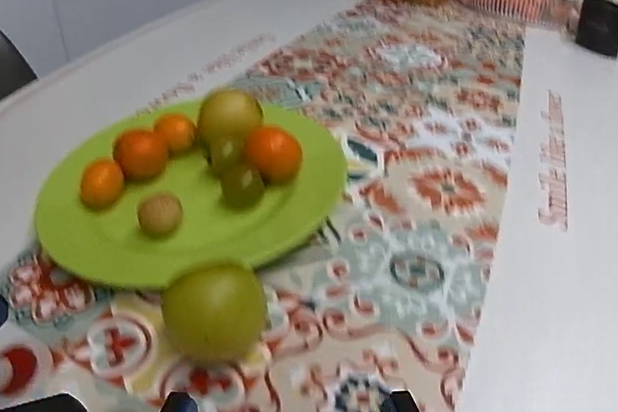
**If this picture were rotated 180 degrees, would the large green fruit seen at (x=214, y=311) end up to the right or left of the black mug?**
right

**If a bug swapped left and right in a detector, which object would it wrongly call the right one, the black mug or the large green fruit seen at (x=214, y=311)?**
the large green fruit

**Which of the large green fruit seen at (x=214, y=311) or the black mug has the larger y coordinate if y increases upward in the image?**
the black mug

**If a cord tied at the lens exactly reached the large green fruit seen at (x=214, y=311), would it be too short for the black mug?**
yes

